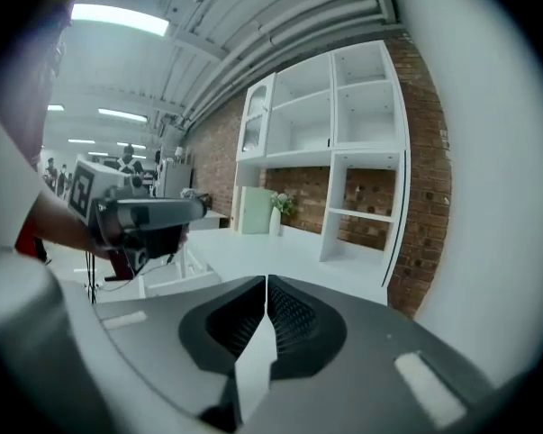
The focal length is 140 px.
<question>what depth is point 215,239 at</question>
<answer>767 mm</answer>
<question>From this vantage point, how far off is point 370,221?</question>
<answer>677 mm</answer>
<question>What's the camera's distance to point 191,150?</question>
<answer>2801 mm</answer>
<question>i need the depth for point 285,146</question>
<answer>895 mm</answer>
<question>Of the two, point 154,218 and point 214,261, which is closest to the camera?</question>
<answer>Point 154,218</answer>
